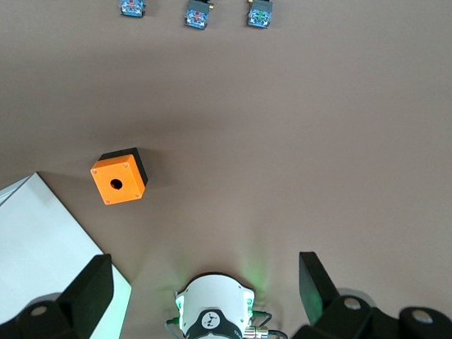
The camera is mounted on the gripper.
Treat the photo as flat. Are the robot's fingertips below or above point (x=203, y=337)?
Above
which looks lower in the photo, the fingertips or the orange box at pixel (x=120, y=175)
The fingertips
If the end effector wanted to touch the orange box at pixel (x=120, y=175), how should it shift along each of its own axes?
17.4 cm to the left / 4.3 cm down / 39.8 cm forward
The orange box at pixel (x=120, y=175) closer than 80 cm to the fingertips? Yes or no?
Yes
